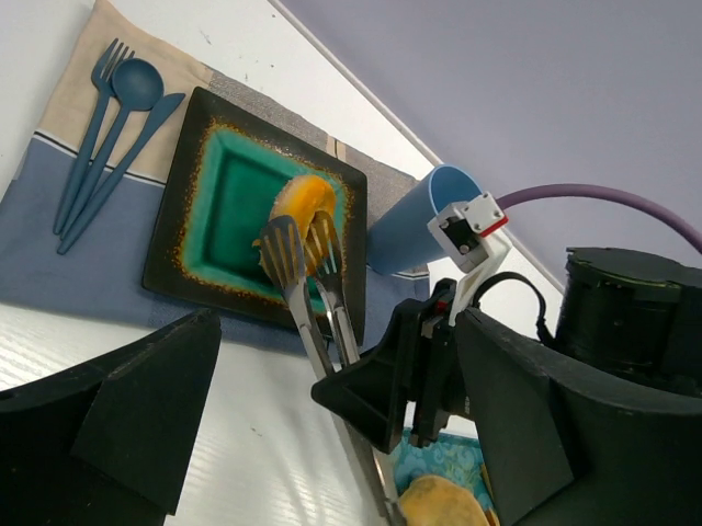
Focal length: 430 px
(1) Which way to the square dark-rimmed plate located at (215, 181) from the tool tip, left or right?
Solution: left
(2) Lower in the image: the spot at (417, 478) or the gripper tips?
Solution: the spot at (417, 478)
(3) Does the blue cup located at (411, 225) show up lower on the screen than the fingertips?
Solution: no
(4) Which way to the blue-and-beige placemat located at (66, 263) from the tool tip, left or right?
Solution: left
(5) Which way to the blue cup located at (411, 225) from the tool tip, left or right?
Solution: right
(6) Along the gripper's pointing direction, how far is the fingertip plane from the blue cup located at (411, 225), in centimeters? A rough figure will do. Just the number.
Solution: 21
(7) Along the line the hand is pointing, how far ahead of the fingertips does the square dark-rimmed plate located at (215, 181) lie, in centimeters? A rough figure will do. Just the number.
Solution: 22
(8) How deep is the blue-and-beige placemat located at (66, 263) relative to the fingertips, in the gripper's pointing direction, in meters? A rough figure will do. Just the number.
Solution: 0.10
